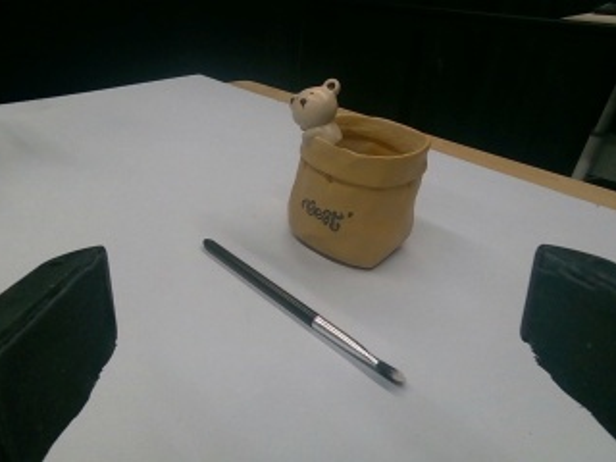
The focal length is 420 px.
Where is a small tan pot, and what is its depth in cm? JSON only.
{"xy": [351, 205], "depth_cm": 24.5}
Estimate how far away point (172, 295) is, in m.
0.241
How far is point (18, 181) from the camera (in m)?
0.349
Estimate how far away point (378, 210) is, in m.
0.244
